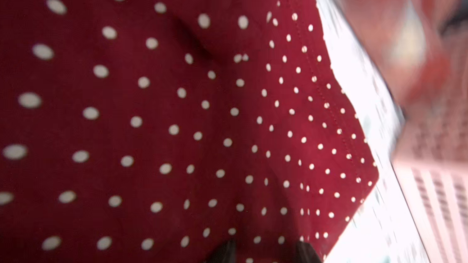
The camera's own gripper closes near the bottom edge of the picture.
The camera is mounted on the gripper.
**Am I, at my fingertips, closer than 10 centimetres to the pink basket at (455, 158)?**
No.

